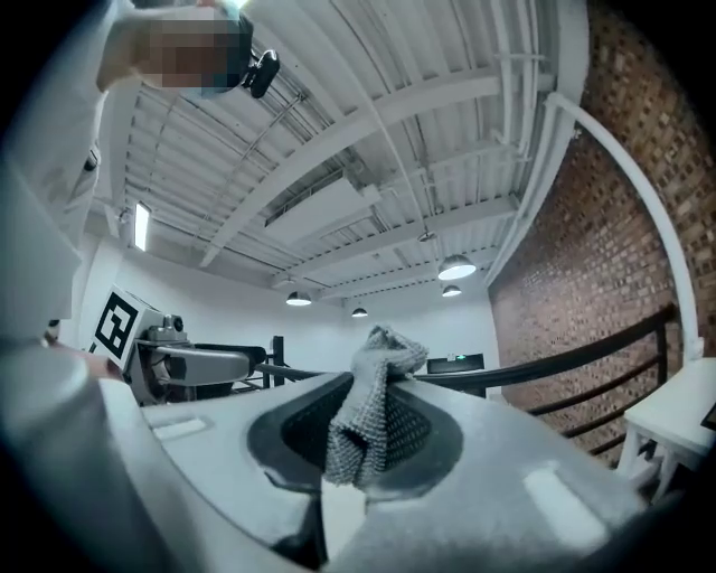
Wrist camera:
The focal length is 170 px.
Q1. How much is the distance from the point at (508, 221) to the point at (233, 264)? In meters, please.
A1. Around 6.18 metres, point to point.

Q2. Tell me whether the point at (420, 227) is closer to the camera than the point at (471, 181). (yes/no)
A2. no

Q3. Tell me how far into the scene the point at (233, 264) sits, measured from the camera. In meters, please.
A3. Somewhere near 3.53 metres.

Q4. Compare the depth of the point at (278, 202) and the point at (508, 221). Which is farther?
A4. The point at (508, 221).

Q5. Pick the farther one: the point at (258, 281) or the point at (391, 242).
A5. The point at (258, 281) is further away.

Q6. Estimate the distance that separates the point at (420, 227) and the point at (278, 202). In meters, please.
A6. It comes to 2.27 metres.

